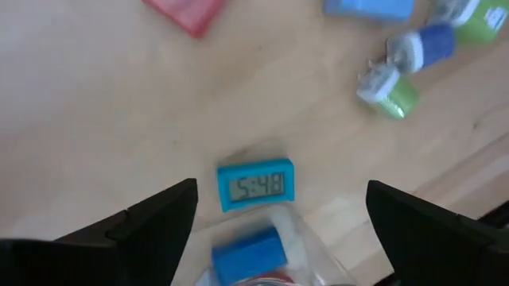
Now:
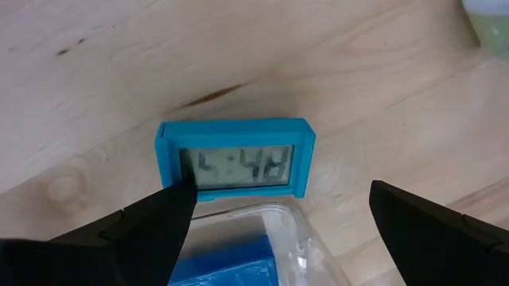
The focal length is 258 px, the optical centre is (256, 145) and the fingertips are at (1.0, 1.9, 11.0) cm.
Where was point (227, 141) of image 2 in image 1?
[250, 174]
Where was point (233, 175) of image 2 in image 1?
[255, 191]
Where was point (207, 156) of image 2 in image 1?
[242, 182]
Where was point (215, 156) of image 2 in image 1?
[245, 181]
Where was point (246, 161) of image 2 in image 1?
[261, 183]
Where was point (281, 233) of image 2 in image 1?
[283, 222]
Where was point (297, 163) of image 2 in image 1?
[287, 181]
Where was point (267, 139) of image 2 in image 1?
[270, 170]
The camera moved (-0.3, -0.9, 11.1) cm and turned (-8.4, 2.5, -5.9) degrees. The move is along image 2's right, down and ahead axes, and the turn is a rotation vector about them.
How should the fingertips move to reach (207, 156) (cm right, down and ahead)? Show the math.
Match in image 1: (242, 182)
Lens distortion: small
Without the rotation = (242, 182) rotated by (8.4, -2.5, 5.9) degrees = (229, 142)
Shift in x = 229 - 207 = 22 px
Pixels from centre = 229 - 256 = -27 px
Depth = (focal length × move right - pixels from centre × move ahead) / shift = (258 × (-0.3) - (-27) × 11.1) / 22 = (-77.4 - (-299.7)) / 22 = 222.3 / 22 = 10.1 cm
Right of the camera = (x - centre x) × depth / focal length = (207 - 256) × 10.1 / 258 = -1.9 cm
Down from the camera = (y - centre y) × depth / focal length = (156 - 145) × 10.1 / 258 = 0.4 cm
From the fingertips = (right, down, depth) - fingertips = (-1.9, 0.4, 10.1) - (1.0, 1.9, 11.0) = (-2.9, -1.5, -0.9) cm
Between the fingers? maybe
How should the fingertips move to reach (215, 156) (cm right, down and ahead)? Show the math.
Match in image 1: (245, 181)
Lens distortion: small
Without the rotation = (245, 181) rotated by (8.4, -2.5, 5.9) degrees = (232, 141)
Shift in x = 232 - 215 = 17 px
Pixels from centre = 232 - 256 = -24 px
Depth = (focal length × move right - pixels from centre × move ahead) / shift = (258 × (-0.3) - (-24) × 11.1) / 17 = (-77.4 - (-266.4)) / 17 = 189 / 17 = 11.1 cm
Right of the camera = (x - centre x) × depth / focal length = (215 - 256) × 11.1 / 258 = -1.8 cm
Down from the camera = (y - centre y) × depth / focal length = (156 - 145) × 11.1 / 258 = 0.5 cm
From the fingertips = (right, down, depth) - fingertips = (-1.8, 0.5, 11.1) - (1.0, 1.9, 11.0) = (-2.8, -1.4, 0.1) cm
Between the fingers? maybe
